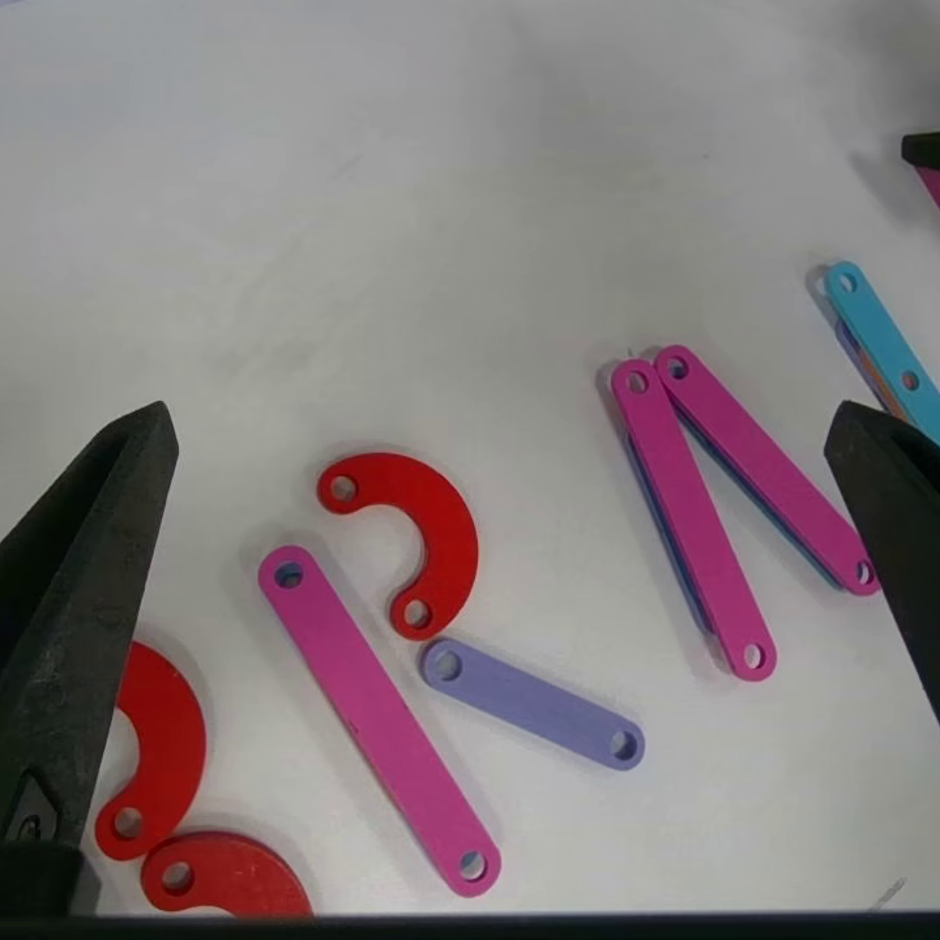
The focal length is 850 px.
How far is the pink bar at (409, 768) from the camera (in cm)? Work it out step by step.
Physical span ≈ 12.9 cm
Endpoints: (273, 553), (486, 889)
Span in pixels = √((486 − 273)² + (889 − 553)²) = 398 px
Distance from the camera = focal length × physical span ÷ span in pixels = 850 × 12.9 ÷ 398 = 27.6 cm
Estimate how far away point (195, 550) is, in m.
0.28
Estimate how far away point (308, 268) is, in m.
0.31
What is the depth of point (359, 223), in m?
0.32
